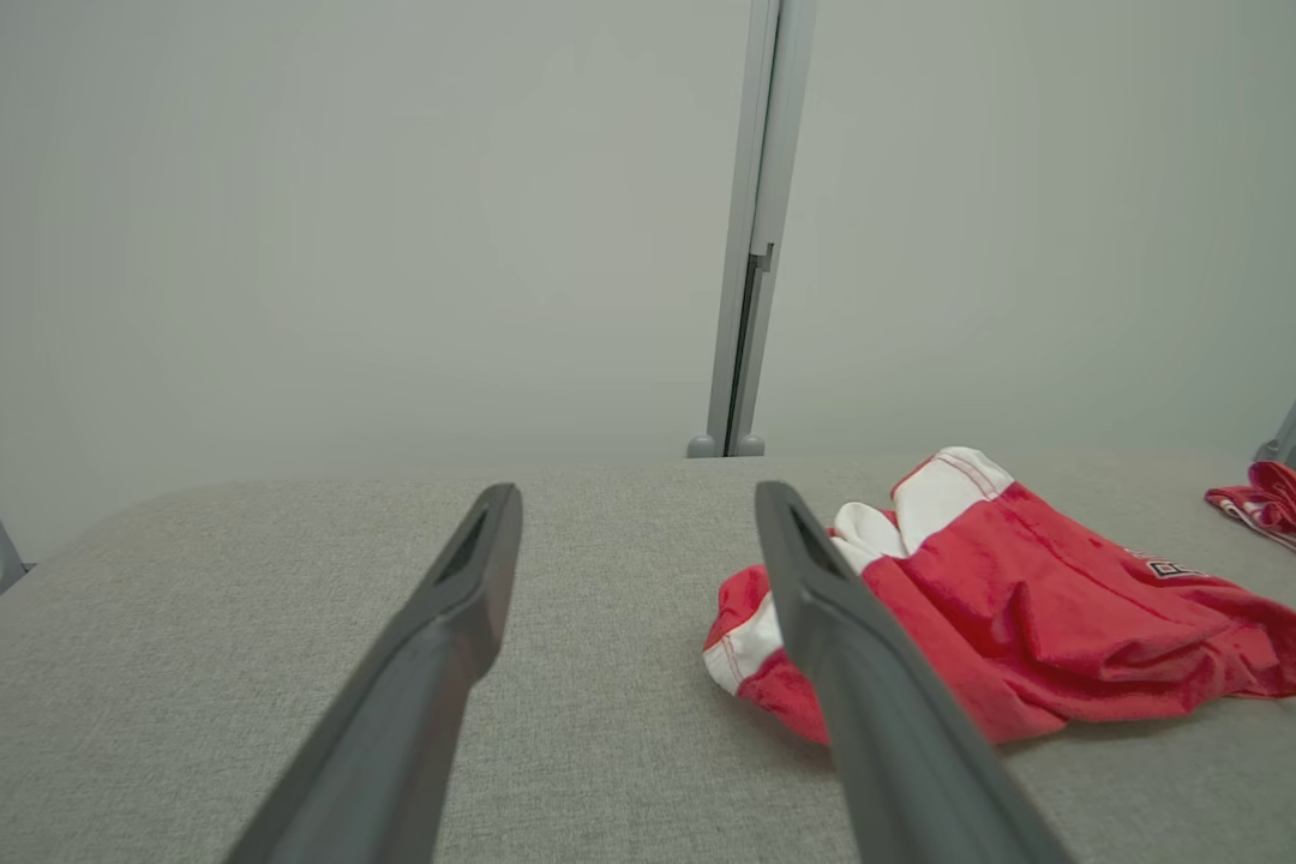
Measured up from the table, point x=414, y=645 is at 17cm.
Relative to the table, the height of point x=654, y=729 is 0cm.
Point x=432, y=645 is 17cm above the table.
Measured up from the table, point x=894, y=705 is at 16cm.
